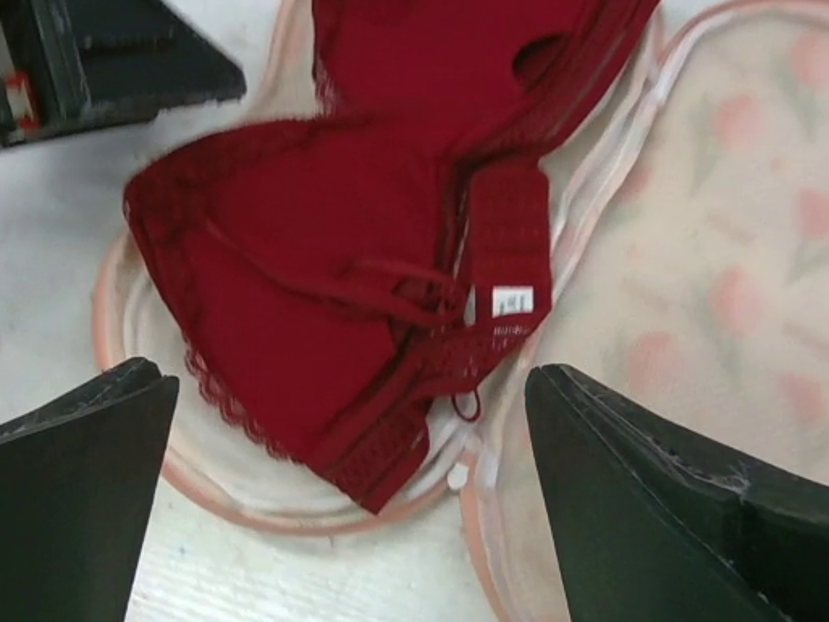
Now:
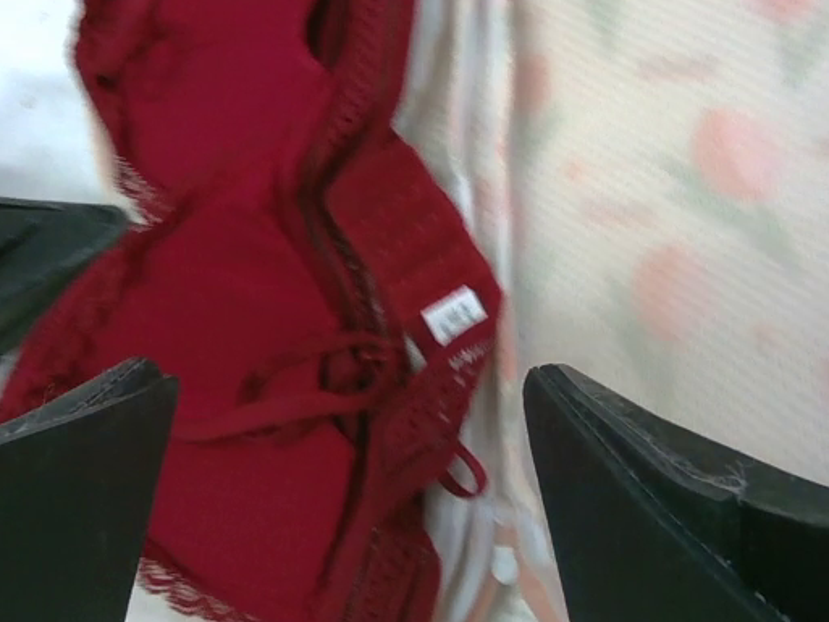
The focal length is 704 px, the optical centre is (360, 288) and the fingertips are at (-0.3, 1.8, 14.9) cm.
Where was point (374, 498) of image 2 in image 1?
[395, 389]
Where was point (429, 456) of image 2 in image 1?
[447, 379]
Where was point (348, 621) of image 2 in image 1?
[343, 460]
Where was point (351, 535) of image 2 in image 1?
[367, 406]
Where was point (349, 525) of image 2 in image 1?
[368, 399]
